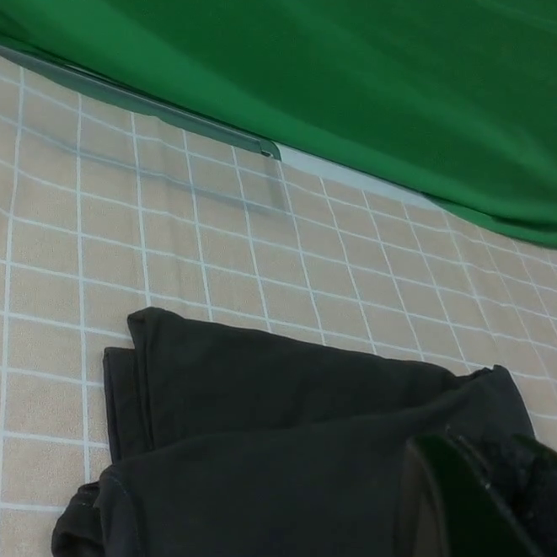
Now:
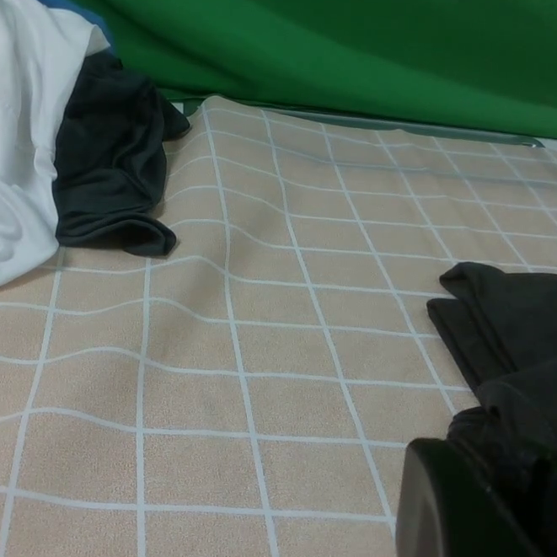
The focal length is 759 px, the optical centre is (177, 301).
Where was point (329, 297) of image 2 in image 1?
[20, 331]
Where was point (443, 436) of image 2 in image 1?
[69, 501]
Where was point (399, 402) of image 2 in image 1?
[44, 462]
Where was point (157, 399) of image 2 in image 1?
out of view
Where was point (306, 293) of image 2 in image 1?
out of view
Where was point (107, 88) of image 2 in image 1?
out of view
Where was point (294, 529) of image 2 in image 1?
out of view
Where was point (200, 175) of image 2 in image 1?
out of view
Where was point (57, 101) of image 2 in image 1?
out of view
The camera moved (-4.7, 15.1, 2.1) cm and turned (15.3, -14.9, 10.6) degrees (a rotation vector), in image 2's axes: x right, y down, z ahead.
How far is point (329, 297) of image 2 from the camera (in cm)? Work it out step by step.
Match in image 1: (20, 331)
Lens distortion: small
Without the rotation = (20, 331) rotated by (-15.3, 14.9, -10.6) degrees = (245, 550)
Disparity in y = 550 - 297 = 253 px
Pixels from centre = 550 - 301 = 249 px
Depth = (focal length × move down - pixels from centre × move ahead) / disparity = (759 × 15.1 - 249 × 2.1) / 253 = (11460.9 - 522.9) / 253 = 10938 / 253 = 43.2 cm
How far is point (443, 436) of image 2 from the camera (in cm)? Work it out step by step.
Match in image 1: (69, 501)
Lens distortion: small
Without the rotation = (69, 501) rotated by (-15.3, 14.9, -10.6) degrees = (331, 741)
Disparity in y = 741 - 436 = 305 px
Pixels from centre = 741 - 301 = 440 px
Depth = (focal length × move down - pixels from centre × move ahead) / disparity = (759 × 15.1 - 440 × 2.1) / 305 = (11460.9 - 924) / 305 = 10536.9 / 305 = 34.5 cm
